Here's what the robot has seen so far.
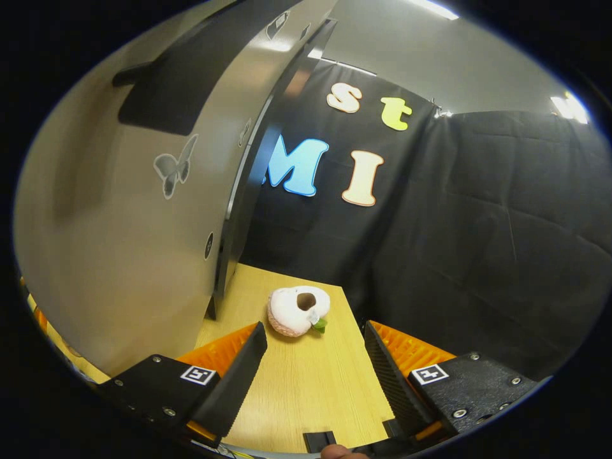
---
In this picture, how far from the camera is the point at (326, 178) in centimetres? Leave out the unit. 87.8
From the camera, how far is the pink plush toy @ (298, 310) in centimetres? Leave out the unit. 47.8
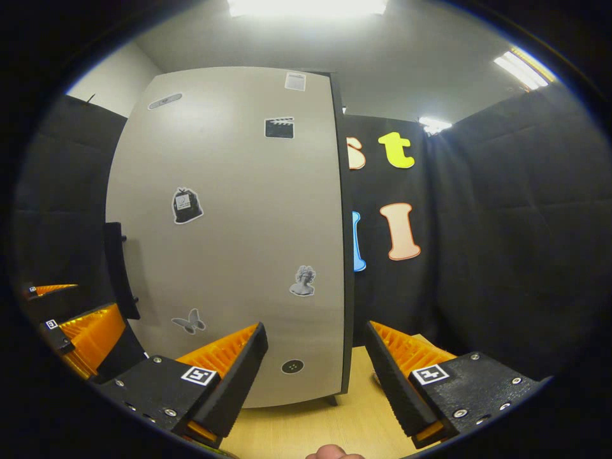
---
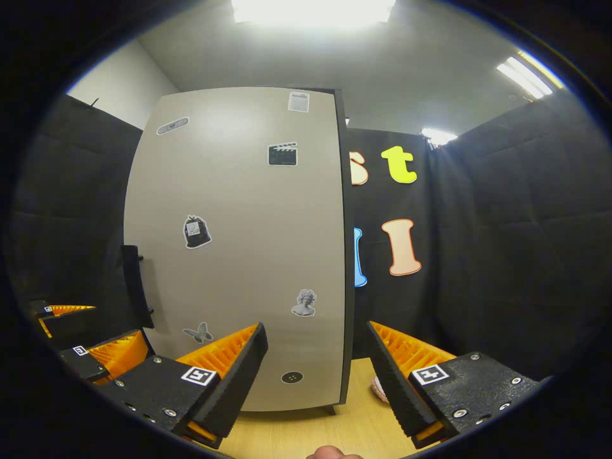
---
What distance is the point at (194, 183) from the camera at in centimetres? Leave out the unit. 23.1
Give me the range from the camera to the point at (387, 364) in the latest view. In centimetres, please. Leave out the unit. 8.3
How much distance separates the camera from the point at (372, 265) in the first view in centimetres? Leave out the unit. 99.1
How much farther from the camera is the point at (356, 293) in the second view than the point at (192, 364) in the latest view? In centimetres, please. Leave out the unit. 76.5
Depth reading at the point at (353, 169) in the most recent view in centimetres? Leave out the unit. 103.6
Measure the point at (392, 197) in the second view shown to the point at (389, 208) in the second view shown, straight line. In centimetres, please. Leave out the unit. 7.4
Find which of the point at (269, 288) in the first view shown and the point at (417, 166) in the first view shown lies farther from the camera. point at (417, 166) in the first view shown
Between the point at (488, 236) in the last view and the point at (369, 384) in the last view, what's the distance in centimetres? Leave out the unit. 87.3
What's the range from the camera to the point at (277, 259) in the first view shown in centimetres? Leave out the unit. 90.2
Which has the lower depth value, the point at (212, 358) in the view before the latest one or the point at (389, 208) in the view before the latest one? point at (212, 358) in the view before the latest one
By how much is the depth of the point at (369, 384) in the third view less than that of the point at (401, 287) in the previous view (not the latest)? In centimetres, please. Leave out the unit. 38.9
